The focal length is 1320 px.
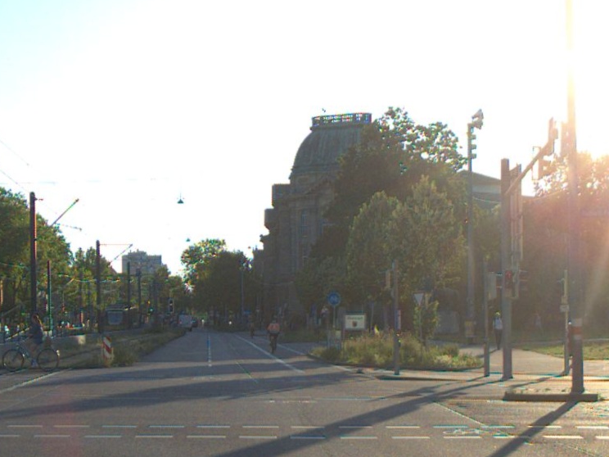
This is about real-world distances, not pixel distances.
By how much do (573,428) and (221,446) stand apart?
5878 millimetres

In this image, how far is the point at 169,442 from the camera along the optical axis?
17.1 meters

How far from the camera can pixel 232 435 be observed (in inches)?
718

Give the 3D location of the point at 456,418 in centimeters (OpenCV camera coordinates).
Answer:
(250, 296, 2163)

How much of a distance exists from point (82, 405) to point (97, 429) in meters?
5.65

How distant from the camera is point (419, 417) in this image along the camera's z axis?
70.7 ft

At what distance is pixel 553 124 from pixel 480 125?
4095 cm

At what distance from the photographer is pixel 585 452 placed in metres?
15.8

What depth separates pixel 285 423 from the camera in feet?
65.6

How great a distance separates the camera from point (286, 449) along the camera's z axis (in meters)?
16.2

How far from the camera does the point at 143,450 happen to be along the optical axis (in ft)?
52.5

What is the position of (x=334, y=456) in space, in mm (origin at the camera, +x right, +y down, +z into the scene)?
(353, 2543, 15356)

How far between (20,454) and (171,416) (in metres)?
6.40

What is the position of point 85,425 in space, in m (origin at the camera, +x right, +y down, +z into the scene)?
(-3.31, 2.84, 19.77)

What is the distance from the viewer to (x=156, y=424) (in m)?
19.9

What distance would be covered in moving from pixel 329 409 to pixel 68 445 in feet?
26.7

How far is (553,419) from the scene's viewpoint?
21023 mm

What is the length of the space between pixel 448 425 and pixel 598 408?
5086 mm
